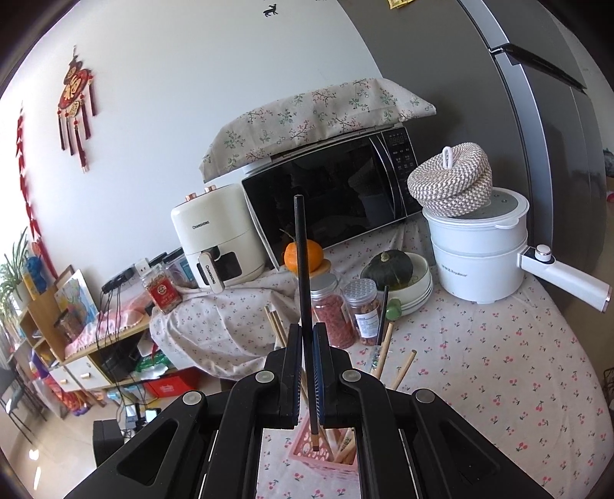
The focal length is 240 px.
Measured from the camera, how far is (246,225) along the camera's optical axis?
0.665m

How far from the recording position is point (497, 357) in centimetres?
26.9

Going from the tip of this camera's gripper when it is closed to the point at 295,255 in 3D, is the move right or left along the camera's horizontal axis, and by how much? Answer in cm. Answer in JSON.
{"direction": "left", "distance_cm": 2.8}

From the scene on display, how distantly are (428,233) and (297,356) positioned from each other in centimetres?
69.6

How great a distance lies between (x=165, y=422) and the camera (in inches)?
2.00

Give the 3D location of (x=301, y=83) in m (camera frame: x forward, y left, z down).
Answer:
(0.688, 0.029, -0.706)

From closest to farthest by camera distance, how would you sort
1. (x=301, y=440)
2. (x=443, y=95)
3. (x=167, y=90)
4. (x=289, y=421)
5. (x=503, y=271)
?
(x=289, y=421), (x=301, y=440), (x=503, y=271), (x=443, y=95), (x=167, y=90)

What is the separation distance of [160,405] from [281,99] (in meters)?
1.283

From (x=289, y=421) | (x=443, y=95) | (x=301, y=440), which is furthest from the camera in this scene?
(x=443, y=95)

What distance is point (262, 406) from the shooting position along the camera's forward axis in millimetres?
67

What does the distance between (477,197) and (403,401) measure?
376mm

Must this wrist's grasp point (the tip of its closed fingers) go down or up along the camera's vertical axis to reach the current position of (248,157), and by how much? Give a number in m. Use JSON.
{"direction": "up", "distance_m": 0.280}

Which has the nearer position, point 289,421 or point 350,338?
point 289,421

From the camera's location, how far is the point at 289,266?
0.496 meters

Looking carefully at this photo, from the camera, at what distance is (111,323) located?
2.348 feet

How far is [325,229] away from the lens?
0.590 meters

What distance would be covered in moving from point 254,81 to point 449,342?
3.298ft

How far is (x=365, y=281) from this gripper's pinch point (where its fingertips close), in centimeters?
29.6

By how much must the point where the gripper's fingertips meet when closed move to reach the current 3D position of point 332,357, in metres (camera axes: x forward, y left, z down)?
(-0.037, -0.008, 0.000)

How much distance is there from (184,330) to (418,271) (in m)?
0.670

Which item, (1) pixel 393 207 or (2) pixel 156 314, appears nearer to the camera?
(1) pixel 393 207

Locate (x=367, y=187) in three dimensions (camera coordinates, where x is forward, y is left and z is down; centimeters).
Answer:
(55.8, -14.8, -20.7)

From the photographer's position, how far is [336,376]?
81 millimetres

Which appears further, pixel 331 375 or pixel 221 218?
pixel 221 218

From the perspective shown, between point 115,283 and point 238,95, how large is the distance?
0.965 metres

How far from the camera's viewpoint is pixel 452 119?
1.586 feet

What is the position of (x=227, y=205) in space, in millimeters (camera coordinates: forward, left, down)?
(612, 226, -179)
